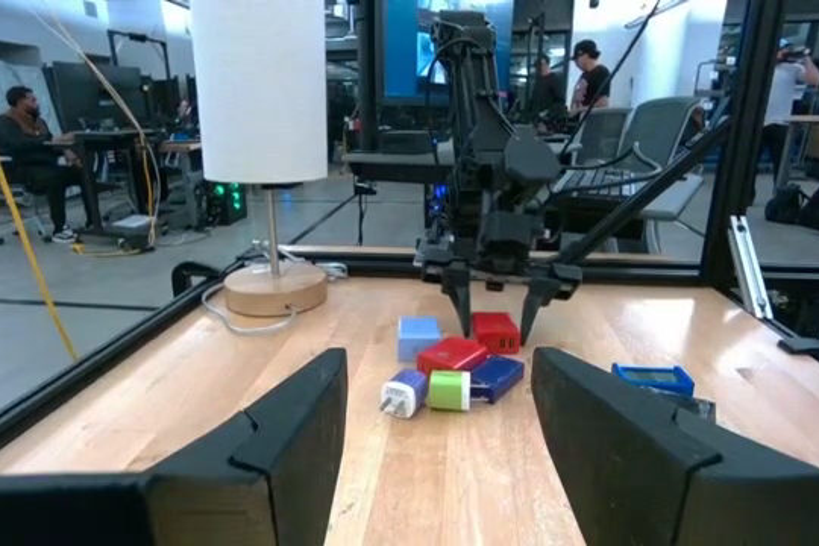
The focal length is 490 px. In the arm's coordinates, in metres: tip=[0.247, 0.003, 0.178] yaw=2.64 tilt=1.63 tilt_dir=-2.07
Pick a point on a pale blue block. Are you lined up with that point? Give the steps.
Pale blue block: at (420, 334)
Going straight down, the gripper lands: below the picture
Error right in the picture ≈ 0.017 m
Error up in the picture ≈ 0.374 m
Picture right, in the arm's axes = (cos(yaw), sin(yaw)) = (cos(2.64), sin(2.64)) = (-0.877, 0.481)
Picture up, in the arm's axes = (-sin(yaw), cos(yaw)) = (-0.481, -0.877)
Move = error right × picture right + error up × picture up = 0.017 × (-0.877, 0.481) + 0.374 × (-0.481, -0.877) = (-0.195, -0.320) m
Target = tip + move = (0.247, 0.003) + (-0.195, -0.320) = (0.052, -0.317) m
Length of the move = √((-0.195)² + (-0.320)²) = 0.375 m
Lined up (within 0.02 m)? 0.375 ≥ 0.02, so no
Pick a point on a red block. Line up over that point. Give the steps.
Red block: at (457, 354)
Going straight down, the gripper lands: below the picture
Error right in the picture ≈ 0.049 m
Error up in the picture ≈ 0.326 m
Picture right, in the arm's axes = (cos(yaw), sin(yaw)) = (cos(2.64), sin(2.64)) = (-0.877, 0.481)
Picture up, in the arm's axes = (-sin(yaw), cos(yaw)) = (-0.481, -0.877)
Move = error right × picture right + error up × picture up = 0.049 × (-0.877, 0.481) + 0.326 × (-0.481, -0.877) = (-0.200, -0.262) m
Target = tip + move = (0.247, 0.003) + (-0.200, -0.262) = (0.047, -0.259) m
Length of the move = √((-0.200)² + (-0.262)²) = 0.330 m
Lined up before moving (within 0.02 m)? 0.330 ≥ 0.02, so no
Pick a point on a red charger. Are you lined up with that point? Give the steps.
Red charger: at (495, 328)
Going straight down, the gripper lands: below the picture
Error right in the picture ≈ 0.100 m
Error up in the picture ≈ 0.399 m
Picture right, in the arm's axes = (cos(yaw), sin(yaw)) = (cos(2.64), sin(2.64)) = (-0.877, 0.481)
Picture up, in the arm's axes = (-sin(yaw), cos(yaw)) = (-0.481, -0.877)
Move = error right × picture right + error up × picture up = 0.100 × (-0.877, 0.481) + 0.399 × (-0.481, -0.877) = (-0.280, -0.302) m
Target = tip + move = (0.247, 0.003) + (-0.280, -0.302) = (-0.033, -0.299) m
Length of the move = √((-0.280)² + (-0.302)²) = 0.412 m
Lined up (within 0.02 m)? 0.412 ≥ 0.02, so no
